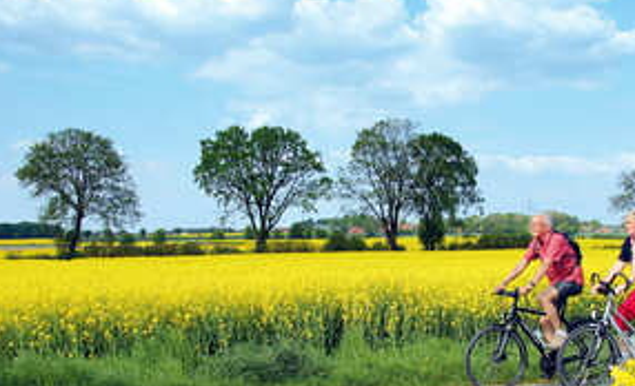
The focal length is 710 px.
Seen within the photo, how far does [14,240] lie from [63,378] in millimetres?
78183

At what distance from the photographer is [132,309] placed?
1244 centimetres

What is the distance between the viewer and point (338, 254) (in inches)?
1742

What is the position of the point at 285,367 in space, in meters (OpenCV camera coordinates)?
(-0.44, 2.44, 9.91)

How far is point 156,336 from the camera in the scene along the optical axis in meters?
11.9

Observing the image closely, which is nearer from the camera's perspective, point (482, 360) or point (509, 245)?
point (482, 360)

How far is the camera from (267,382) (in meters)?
9.57

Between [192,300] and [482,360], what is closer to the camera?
[482,360]

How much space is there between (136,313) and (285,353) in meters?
3.36

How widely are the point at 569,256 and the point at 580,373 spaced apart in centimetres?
151

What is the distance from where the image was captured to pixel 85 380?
9.38 m

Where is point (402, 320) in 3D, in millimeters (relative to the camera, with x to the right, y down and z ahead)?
(1558, 2335, 12756)

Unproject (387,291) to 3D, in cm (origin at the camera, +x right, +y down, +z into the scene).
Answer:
(134, 190, 1349)

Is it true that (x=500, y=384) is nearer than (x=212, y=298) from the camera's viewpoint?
Yes

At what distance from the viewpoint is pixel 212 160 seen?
210ft

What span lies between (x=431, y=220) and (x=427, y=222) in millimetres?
668

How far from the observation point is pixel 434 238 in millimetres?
55535

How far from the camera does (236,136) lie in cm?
6473

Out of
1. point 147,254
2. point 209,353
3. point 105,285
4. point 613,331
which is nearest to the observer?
point 613,331

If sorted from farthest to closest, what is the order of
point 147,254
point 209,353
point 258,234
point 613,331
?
1. point 258,234
2. point 147,254
3. point 209,353
4. point 613,331

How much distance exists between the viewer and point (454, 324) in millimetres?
12510

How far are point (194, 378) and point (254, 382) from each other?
2.56 feet

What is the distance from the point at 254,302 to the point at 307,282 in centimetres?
167
